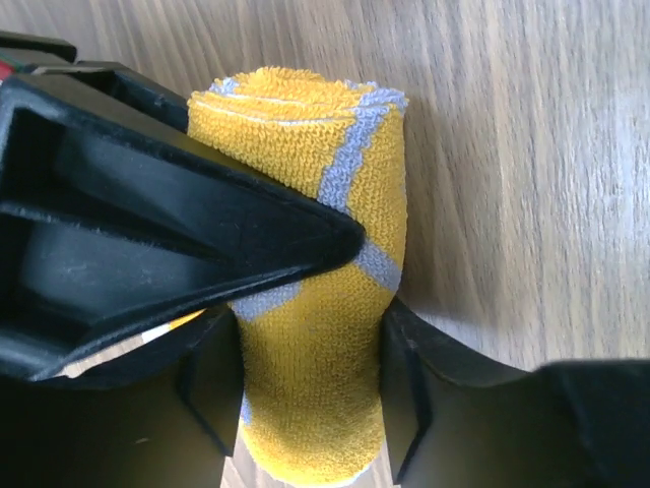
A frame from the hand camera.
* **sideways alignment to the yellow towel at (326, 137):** right by 0.006 m
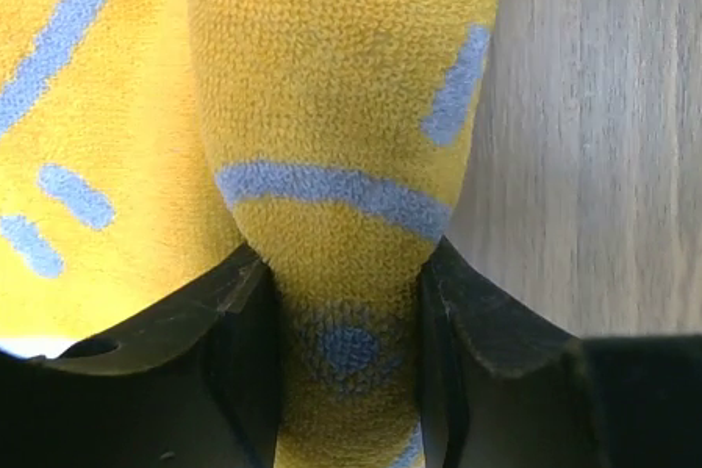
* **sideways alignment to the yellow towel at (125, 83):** left by 0.050 m
